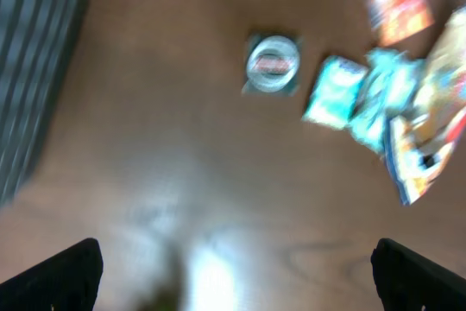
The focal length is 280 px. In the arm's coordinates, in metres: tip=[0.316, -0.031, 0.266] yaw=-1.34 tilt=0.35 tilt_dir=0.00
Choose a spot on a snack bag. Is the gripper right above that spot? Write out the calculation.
Snack bag: pixel (400, 16)
Going straight down, the gripper lands at: (216, 158)
Offset right in the picture ≈ 0.231 m
Offset up in the picture ≈ 0.181 m
Picture right, in the arm's axes = (cos(yaw), sin(yaw)) = (cos(-1.34), sin(-1.34)) = (0.229, -0.973)
Picture up, in the arm's axes = (-sin(yaw), cos(yaw)) = (0.973, 0.229)
Move = offset right × picture right + offset up × picture up = 0.231 × (0.229, -0.973) + 0.181 × (0.973, 0.229) = (0.229, -0.183) m
Goal = tip + move = (0.316, -0.031) + (0.229, -0.183) = (0.545, -0.214) m
Length of the move = √(0.229² + (-0.183)²) = 0.293 m
Lined up (within 0.02 m)? 0.293 ≥ 0.02, so no
